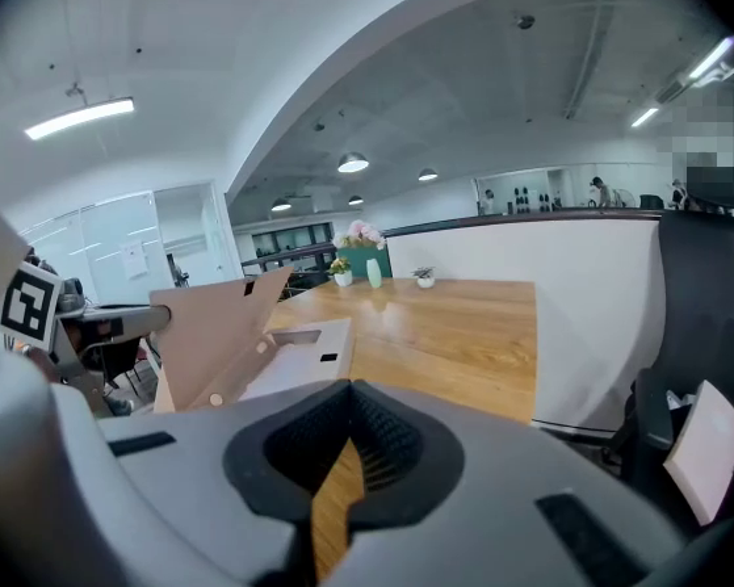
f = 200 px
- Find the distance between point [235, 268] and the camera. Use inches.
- 107.7 in
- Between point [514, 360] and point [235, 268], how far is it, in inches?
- 133.6 in
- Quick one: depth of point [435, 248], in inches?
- 30.8 in
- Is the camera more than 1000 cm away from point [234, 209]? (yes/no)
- no
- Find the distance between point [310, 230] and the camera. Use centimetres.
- 551.2 cm
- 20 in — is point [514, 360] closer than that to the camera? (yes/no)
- yes
